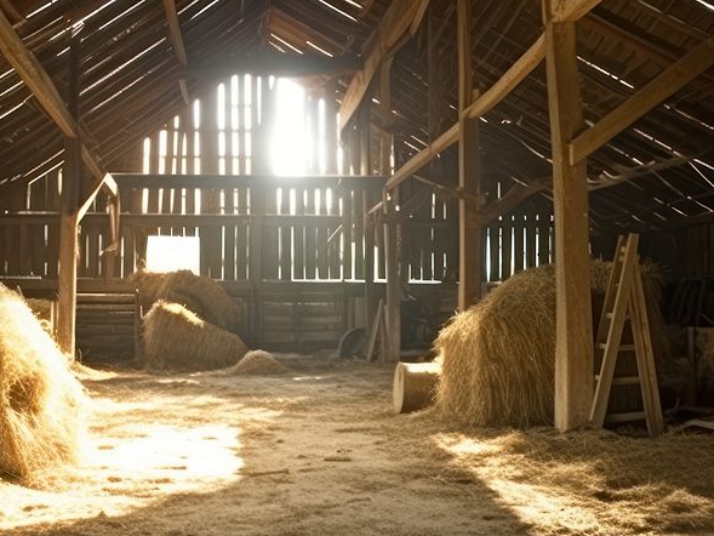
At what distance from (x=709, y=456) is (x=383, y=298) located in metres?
10.4

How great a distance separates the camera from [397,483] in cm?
454

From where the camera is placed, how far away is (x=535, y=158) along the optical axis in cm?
1647

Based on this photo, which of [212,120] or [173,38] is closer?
[173,38]

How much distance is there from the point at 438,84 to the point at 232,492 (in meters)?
7.85

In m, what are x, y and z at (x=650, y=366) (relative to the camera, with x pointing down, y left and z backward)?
(0.72, -2.15, -6.12)

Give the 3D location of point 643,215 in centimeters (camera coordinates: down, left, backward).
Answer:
(-104, -561, -1636)

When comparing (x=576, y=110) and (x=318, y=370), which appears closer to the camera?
(x=576, y=110)

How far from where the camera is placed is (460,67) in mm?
8793

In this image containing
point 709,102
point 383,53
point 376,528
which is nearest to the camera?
point 376,528

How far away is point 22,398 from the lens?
4825mm

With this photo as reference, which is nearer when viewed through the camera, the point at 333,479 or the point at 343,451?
the point at 333,479

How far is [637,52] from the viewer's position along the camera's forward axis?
985cm

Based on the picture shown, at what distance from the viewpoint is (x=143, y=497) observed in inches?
162

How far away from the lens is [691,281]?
48.4 feet

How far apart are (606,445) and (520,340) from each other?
1.30 m

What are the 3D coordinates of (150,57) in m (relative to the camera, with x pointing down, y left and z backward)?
(-3.44, 3.37, -13.20)

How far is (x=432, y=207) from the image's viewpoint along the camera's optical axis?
17.2m

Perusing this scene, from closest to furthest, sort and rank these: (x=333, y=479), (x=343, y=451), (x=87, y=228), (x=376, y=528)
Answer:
(x=376, y=528) < (x=333, y=479) < (x=343, y=451) < (x=87, y=228)

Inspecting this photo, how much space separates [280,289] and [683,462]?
11667mm

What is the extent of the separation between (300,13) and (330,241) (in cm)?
444

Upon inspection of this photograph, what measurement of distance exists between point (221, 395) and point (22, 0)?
14.9 feet

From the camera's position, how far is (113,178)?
14.4 m
